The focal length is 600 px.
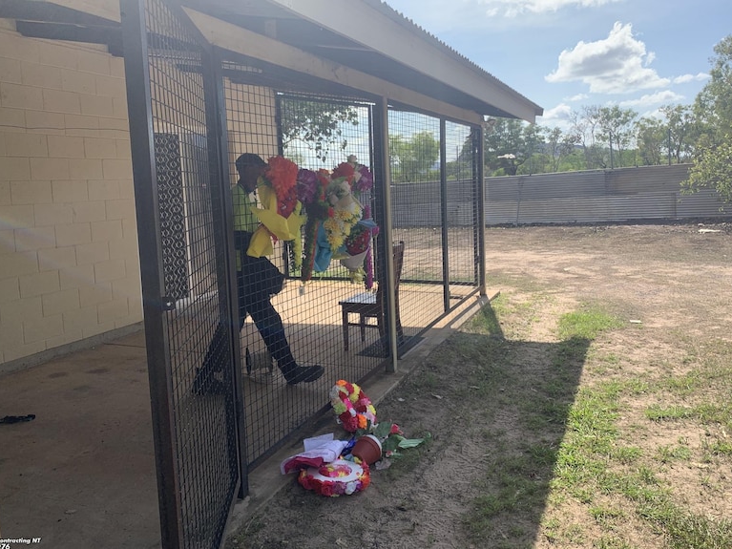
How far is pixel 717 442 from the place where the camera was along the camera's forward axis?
3.59 m

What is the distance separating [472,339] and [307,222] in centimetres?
308

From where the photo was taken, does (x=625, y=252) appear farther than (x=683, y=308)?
Yes

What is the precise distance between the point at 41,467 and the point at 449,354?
3455 mm

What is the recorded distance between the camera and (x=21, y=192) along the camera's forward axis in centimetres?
521

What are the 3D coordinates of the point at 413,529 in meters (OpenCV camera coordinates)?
(0.23, 1.21, 2.84)

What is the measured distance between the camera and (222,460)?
9.25ft

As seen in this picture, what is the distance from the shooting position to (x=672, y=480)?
10.4ft

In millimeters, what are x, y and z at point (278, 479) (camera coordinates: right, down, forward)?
(-474, 1109, 3249)

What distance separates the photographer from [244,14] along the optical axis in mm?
2958

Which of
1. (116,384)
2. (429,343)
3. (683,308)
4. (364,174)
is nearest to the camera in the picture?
(364,174)

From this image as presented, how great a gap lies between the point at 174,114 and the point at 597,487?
2727mm

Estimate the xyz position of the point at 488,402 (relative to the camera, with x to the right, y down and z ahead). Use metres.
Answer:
(0.92, 0.96, 4.47)

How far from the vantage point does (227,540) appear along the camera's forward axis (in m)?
2.70

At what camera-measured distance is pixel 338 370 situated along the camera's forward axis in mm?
4951

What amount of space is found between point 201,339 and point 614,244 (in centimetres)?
1372

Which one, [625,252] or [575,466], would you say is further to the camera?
[625,252]

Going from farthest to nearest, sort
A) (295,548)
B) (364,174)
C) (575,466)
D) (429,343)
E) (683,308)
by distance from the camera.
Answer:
(683,308) → (429,343) → (364,174) → (575,466) → (295,548)

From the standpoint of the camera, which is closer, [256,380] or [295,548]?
[295,548]

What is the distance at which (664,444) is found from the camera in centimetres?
362

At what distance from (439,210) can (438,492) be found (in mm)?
3886

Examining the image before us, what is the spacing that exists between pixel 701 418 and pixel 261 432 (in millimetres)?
2913

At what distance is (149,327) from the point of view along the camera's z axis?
1806 millimetres
